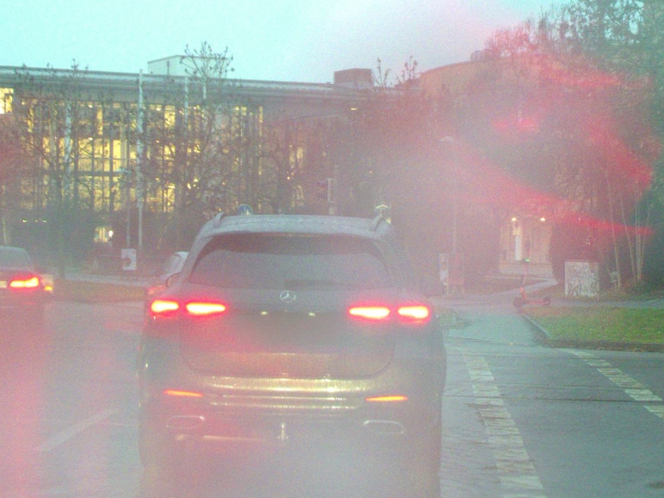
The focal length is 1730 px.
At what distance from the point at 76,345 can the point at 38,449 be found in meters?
0.61

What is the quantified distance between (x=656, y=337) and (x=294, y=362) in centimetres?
1860

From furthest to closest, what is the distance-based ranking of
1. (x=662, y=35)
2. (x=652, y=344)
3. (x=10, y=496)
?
1. (x=662, y=35)
2. (x=652, y=344)
3. (x=10, y=496)

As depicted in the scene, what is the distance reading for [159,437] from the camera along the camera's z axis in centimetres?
963

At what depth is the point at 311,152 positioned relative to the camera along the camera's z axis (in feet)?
31.6

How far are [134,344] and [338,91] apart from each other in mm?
1801

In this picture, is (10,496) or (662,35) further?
(662,35)

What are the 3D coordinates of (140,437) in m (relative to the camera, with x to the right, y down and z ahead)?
(-1.06, 1.04, 9.59)

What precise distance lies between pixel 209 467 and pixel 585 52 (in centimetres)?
2275

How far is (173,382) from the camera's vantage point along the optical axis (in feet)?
31.4

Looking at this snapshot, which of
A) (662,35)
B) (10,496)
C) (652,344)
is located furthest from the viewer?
(662,35)

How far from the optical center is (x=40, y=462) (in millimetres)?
9462

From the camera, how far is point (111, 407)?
9.51m

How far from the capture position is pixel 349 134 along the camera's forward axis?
9615mm

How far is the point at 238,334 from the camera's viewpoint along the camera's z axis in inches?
377

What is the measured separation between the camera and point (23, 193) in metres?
35.6

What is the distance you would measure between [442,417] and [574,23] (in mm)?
21579

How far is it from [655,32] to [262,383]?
20.5m

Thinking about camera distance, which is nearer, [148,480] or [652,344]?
[148,480]

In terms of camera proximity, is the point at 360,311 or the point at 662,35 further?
the point at 662,35

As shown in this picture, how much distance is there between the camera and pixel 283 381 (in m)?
9.60

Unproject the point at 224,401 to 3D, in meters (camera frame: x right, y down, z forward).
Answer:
(-0.60, 0.84, 9.57)

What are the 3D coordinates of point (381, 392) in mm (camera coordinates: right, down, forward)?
(273, 791, 9561)
